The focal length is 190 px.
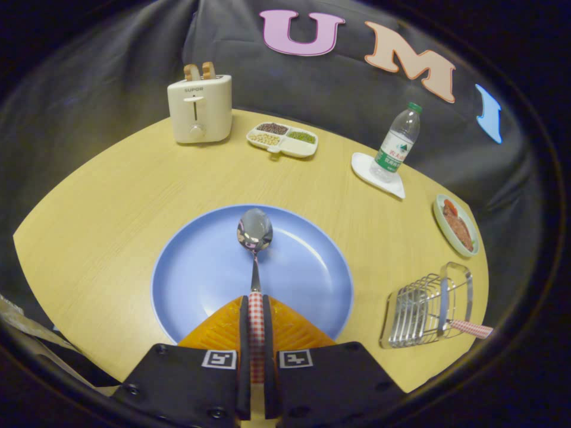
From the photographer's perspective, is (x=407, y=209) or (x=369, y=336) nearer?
(x=369, y=336)

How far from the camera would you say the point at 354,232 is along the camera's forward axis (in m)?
0.289

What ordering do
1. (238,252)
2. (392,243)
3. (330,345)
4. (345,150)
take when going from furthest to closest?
(345,150), (392,243), (238,252), (330,345)

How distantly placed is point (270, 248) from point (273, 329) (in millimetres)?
144

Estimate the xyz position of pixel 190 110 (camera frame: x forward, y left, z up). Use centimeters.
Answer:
(30.1, 17.9, 24.2)

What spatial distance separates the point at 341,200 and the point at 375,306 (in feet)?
0.683

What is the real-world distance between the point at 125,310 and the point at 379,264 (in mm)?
347

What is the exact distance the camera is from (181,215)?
248 mm

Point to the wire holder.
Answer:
[424, 306]

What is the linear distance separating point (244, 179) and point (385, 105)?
1.895ft

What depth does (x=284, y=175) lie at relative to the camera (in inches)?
13.86

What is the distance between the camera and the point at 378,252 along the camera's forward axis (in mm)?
271

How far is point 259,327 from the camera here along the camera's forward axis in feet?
0.335

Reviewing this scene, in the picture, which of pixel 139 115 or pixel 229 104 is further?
pixel 139 115

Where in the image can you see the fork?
(458, 324)

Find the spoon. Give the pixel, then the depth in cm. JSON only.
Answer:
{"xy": [254, 237], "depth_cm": 19.0}

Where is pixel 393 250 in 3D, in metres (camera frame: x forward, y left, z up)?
(0.281, -0.180, -0.065)

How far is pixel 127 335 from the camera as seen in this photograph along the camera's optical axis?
119 mm

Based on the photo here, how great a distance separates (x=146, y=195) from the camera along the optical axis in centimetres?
26.0

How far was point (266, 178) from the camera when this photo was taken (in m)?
0.336

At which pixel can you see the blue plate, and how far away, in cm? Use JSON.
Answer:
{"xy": [194, 267], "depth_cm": 19.3}
